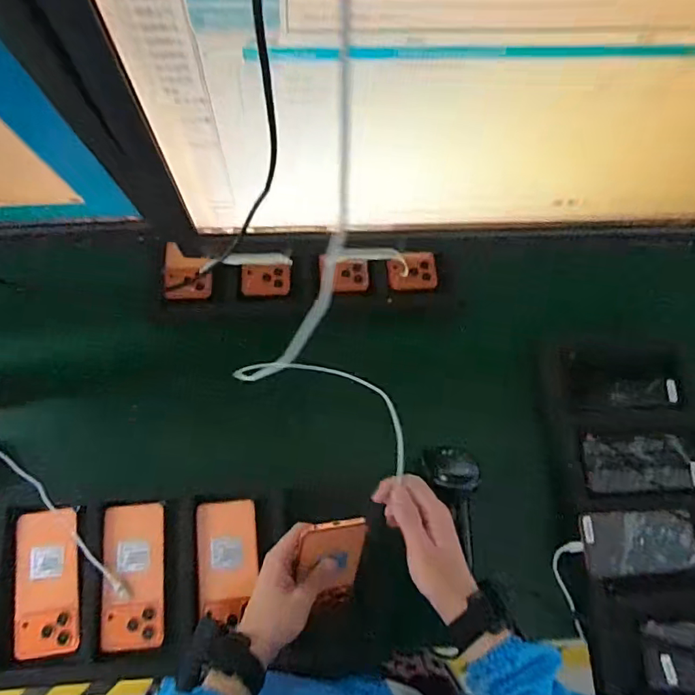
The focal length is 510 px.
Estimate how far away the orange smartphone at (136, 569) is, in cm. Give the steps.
Edge pixels: (132, 504), (132, 651)
True size across the line of sight ≈ 18.7 cm
Size in the image = 651 - 504 = 147 px
Distance from the camera = focal length * true size / size in the image = 510 * 18.7 / 147 = 64.9 cm
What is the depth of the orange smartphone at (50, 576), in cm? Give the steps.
Edge pixels: (46, 510), (46, 659)
True size across the line of sight ≈ 18.7 cm
Size in the image = 659 - 510 = 149 px
Distance from the camera = focal length * true size / size in the image = 510 * 18.7 / 149 = 64.0 cm
